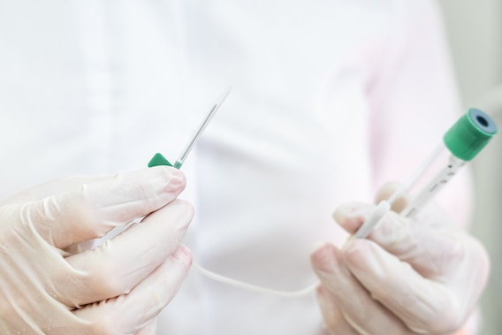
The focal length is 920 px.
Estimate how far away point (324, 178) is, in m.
0.522
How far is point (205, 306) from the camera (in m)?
0.506
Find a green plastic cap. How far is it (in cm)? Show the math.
Pixel: (470, 134)
Opposite edges: (452, 153), (489, 116)
Apparent size = √((489 - 452)² + (153 - 116)²) = 52 px
Real size ≈ 2.5 cm
Depth = focal length × real size / apparent size = 920 × 2.5 / 52 = 44.2 cm
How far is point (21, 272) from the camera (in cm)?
42.3
